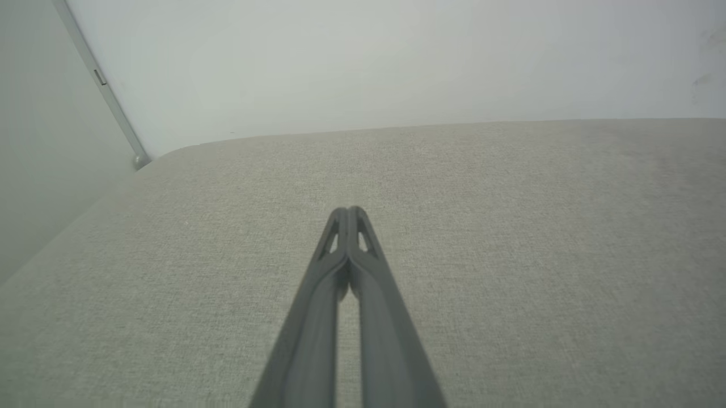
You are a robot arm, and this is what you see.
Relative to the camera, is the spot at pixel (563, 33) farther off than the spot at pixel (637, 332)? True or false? True.
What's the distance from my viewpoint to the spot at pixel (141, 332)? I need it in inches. 7.8 in.
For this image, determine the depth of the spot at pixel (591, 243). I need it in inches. 9.0 in.
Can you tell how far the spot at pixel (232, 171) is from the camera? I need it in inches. 15.0 in.
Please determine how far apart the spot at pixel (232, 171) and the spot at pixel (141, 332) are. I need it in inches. 9.0 in.
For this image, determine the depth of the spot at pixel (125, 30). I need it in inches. 23.7 in.
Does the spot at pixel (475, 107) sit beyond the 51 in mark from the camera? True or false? False.
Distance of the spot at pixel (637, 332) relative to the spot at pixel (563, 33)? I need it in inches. 24.6 in.
